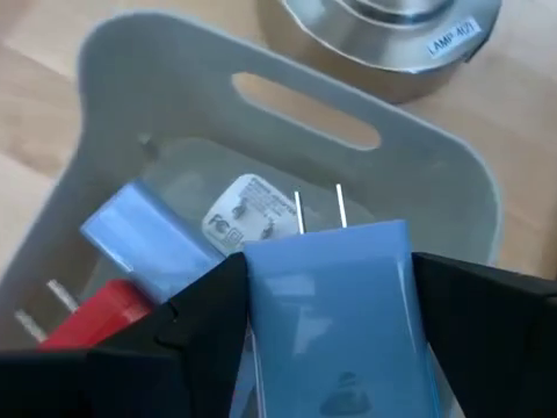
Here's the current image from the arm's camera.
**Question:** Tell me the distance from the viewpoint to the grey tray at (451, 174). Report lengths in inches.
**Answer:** 5.0

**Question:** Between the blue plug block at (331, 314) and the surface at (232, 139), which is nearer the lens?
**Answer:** blue plug block at (331, 314)

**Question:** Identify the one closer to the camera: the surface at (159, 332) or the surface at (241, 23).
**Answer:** surface at (159, 332)

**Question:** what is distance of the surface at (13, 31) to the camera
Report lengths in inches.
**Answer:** 7.8

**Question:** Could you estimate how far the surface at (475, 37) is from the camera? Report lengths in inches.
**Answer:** 7.1

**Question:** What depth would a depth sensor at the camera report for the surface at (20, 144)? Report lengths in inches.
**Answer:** 7.3

